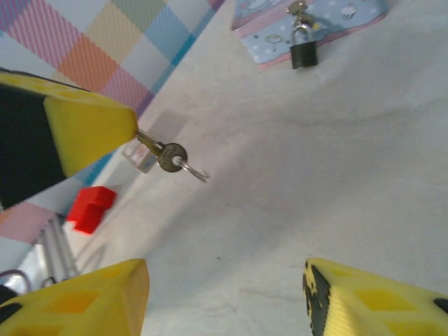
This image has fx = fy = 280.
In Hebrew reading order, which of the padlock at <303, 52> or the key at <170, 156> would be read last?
The key

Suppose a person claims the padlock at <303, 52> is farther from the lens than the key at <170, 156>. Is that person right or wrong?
Right

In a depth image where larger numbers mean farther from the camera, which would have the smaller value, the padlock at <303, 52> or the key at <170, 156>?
The key

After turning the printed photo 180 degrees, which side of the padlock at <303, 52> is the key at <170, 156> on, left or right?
Right

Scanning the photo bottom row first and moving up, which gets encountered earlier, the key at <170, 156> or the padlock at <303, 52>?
The key

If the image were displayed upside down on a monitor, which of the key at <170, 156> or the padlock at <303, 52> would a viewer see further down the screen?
The padlock

